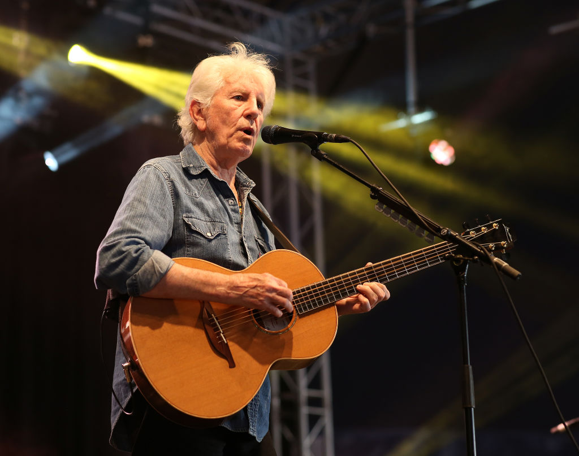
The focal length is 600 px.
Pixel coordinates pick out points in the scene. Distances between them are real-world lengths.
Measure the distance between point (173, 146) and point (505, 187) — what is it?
3.99 metres

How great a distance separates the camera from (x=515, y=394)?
682cm

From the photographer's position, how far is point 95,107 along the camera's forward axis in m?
6.15

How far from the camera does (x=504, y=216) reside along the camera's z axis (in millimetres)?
7215

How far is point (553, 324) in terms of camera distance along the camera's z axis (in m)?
6.75

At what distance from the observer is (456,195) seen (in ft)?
25.1

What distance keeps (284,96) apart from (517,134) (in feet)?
9.72

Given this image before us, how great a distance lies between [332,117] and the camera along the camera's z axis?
27.9 feet

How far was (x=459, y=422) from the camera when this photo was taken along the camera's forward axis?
7.08 m

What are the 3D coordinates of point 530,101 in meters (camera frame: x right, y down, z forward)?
(2.89, -1.52, 7.23)

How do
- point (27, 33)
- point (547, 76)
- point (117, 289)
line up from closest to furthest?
point (117, 289), point (27, 33), point (547, 76)

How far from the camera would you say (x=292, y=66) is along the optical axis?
335 inches

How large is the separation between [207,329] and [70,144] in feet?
14.1

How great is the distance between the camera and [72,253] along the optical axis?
5.82 metres

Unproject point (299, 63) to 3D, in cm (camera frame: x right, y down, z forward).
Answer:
(15, -241, 877)

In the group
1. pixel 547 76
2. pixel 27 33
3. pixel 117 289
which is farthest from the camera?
pixel 547 76

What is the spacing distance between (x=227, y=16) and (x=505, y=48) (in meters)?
3.46

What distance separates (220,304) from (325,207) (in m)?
6.47

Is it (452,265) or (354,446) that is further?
(354,446)

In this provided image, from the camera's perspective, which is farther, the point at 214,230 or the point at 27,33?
the point at 27,33

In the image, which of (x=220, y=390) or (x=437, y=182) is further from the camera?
(x=437, y=182)

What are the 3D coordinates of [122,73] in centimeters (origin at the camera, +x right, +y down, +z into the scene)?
(-176, -164, 637)

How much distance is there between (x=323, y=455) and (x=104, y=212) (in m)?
4.20
